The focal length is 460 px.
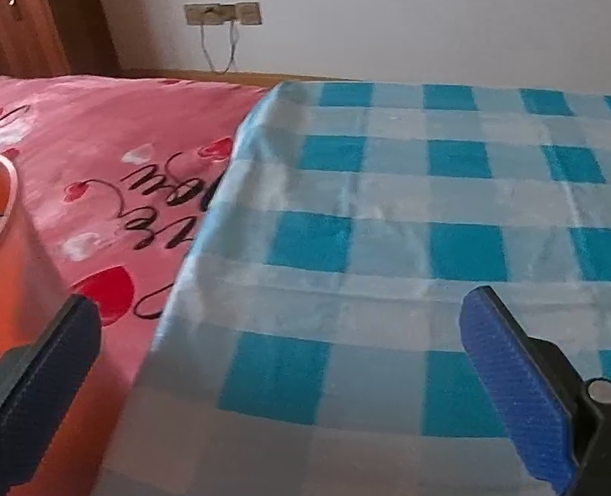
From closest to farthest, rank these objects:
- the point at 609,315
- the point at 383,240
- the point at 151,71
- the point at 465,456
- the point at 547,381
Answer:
1. the point at 547,381
2. the point at 465,456
3. the point at 609,315
4. the point at 383,240
5. the point at 151,71

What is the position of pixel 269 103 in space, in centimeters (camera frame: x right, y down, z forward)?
(-3.7, -14.9, 46.1)

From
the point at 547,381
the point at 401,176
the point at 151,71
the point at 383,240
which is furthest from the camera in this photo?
the point at 151,71

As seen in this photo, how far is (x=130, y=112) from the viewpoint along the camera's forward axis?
0.72 metres

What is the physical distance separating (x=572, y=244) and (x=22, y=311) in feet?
1.16

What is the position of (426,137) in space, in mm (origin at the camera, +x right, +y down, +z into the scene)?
(113, -100, 413)

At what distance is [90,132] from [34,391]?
72.6cm

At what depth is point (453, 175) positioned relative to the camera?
370 mm

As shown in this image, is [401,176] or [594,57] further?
[594,57]

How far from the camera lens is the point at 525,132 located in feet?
1.33

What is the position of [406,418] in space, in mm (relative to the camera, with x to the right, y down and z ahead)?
(55, 94, 236)

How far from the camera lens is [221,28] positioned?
1.63 meters

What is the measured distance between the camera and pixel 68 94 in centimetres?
81.3

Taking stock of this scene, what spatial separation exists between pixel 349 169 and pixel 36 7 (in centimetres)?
183.4

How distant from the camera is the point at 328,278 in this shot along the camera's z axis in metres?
0.31

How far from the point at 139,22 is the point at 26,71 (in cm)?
63.4

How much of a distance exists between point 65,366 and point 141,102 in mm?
746

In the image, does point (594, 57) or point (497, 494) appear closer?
point (497, 494)

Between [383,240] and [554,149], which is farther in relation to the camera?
[554,149]

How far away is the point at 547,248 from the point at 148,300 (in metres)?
0.37

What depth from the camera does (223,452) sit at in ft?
0.75

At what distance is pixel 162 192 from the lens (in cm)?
57.7

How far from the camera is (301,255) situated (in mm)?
323
